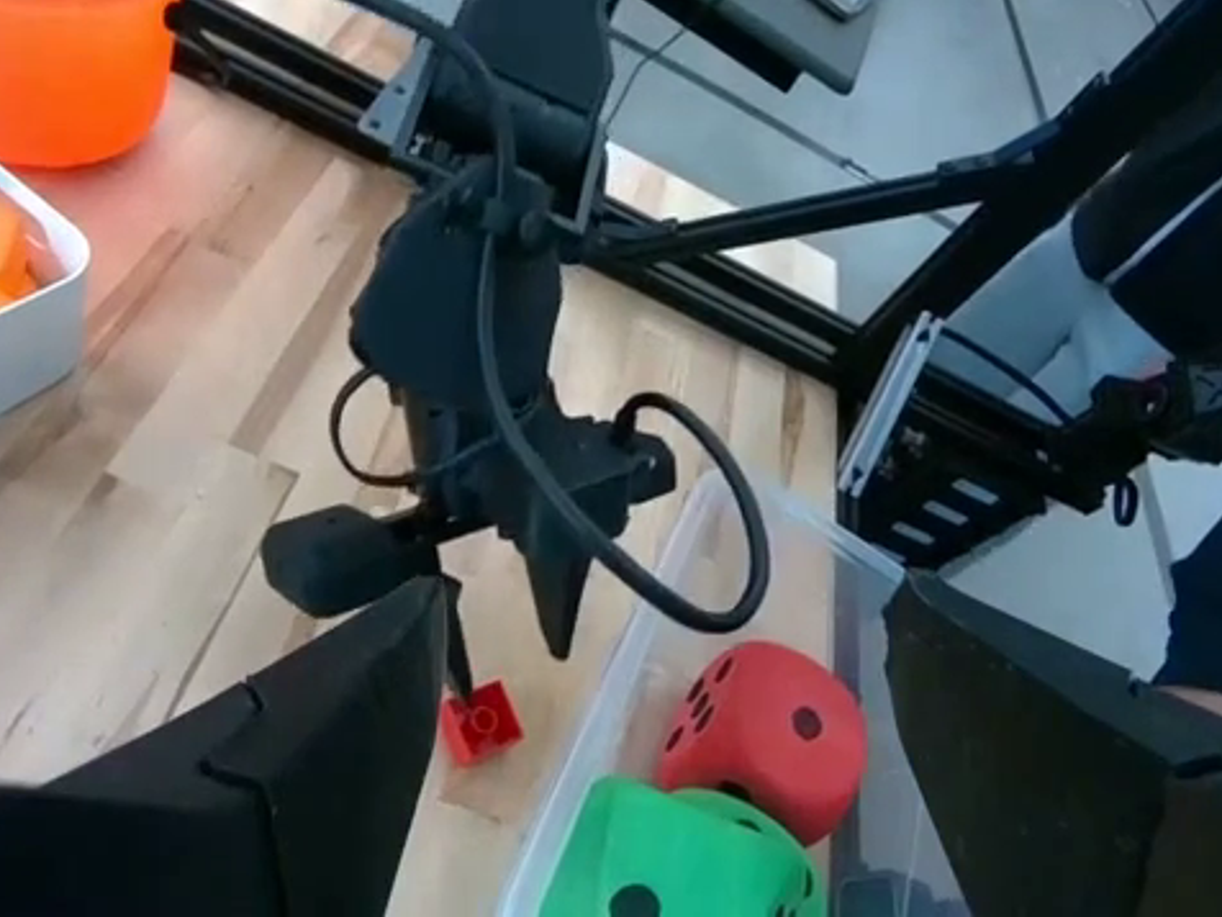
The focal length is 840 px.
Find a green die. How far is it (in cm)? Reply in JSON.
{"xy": [663, 861], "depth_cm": 29.0}
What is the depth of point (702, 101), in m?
2.502
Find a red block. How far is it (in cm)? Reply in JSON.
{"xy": [766, 741], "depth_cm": 40.4}
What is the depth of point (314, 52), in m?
0.642
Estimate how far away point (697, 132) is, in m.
2.383
